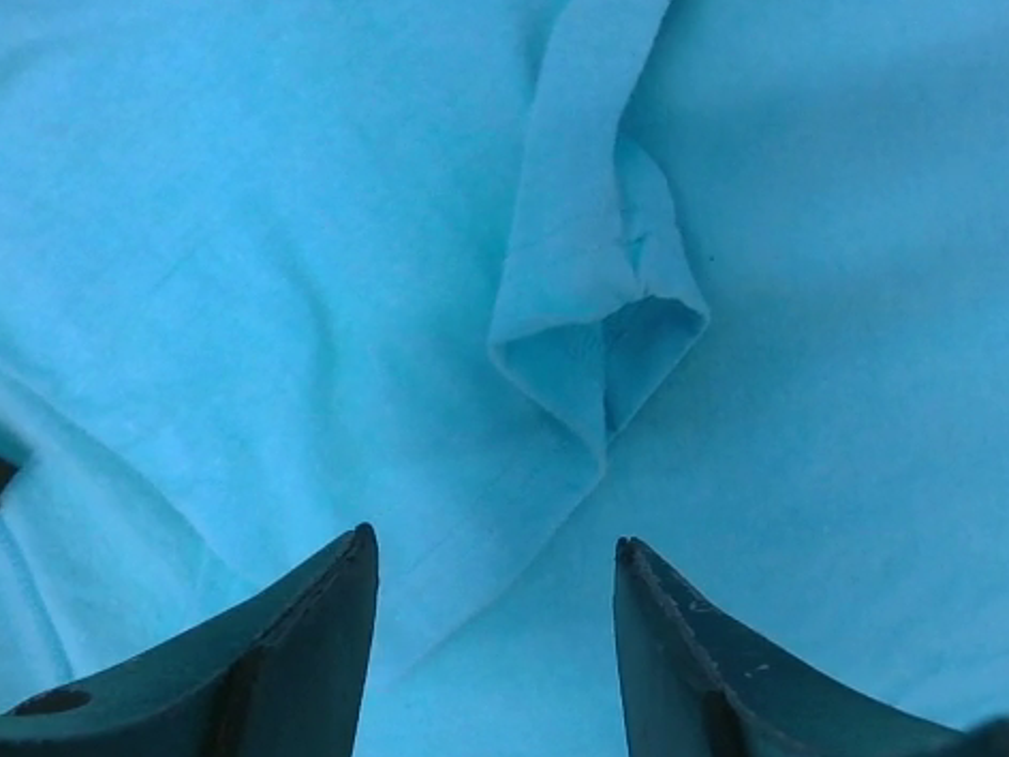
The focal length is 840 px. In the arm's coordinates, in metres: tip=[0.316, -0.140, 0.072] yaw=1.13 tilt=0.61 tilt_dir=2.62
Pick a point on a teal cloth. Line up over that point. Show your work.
Teal cloth: pixel (394, 208)
Where the gripper would land: (492, 461)
Error right in the picture: about -0.021 m
Error up in the picture: about 0.060 m
Picture right, in the arm's axes = (cos(yaw), sin(yaw)) = (cos(1.13), sin(1.13)) = (0.427, 0.904)
Picture up, in the arm's axes = (-sin(yaw), cos(yaw)) = (-0.904, 0.427)
Move = error right * picture right + error up * picture up = -0.021 * (0.427, 0.904) + 0.060 * (-0.904, 0.427) = (-0.063, 0.007) m
Target = tip + move = (0.316, -0.140) + (-0.063, 0.007) = (0.253, -0.133) m
Distance to move = sqrt((-0.063)^2 + 0.007^2) = 0.063 m
Lined up to begin with (within 0.02 m)? 0.063 >= 0.02, so no
